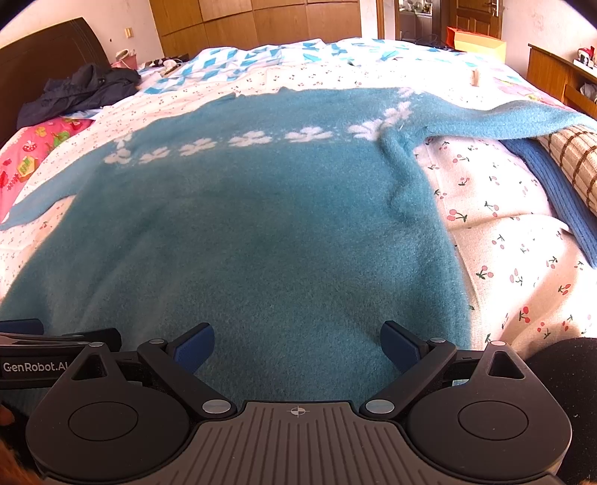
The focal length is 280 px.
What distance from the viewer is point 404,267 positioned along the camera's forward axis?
170 mm

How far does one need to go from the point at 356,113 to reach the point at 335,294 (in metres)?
0.250

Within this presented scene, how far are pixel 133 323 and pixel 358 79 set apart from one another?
0.494m

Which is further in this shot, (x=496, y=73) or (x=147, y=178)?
(x=496, y=73)

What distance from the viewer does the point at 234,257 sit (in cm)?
19.4

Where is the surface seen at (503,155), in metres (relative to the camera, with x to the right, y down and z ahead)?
(0.235, -0.118, 0.242)

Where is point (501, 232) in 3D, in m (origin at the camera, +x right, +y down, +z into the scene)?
(0.151, -0.019, 0.168)

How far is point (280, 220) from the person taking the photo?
214 millimetres

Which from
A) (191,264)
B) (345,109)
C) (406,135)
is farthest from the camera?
(345,109)

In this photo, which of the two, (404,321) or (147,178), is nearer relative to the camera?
(404,321)

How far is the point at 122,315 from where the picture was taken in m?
0.170

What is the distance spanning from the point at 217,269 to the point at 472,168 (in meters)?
0.246

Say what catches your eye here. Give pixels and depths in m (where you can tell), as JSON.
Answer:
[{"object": "dark jacket", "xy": [78, 93]}, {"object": "bed", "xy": [503, 231], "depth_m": 0.168}, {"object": "checked cloth", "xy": [571, 164]}, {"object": "fuzzy teal sweater", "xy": [261, 231], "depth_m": 0.208}]

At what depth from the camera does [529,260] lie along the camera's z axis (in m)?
0.164

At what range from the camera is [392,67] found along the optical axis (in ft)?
1.661

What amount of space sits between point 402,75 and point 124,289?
1.964ft

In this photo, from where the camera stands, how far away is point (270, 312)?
164mm

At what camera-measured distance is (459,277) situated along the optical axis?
0.508 feet
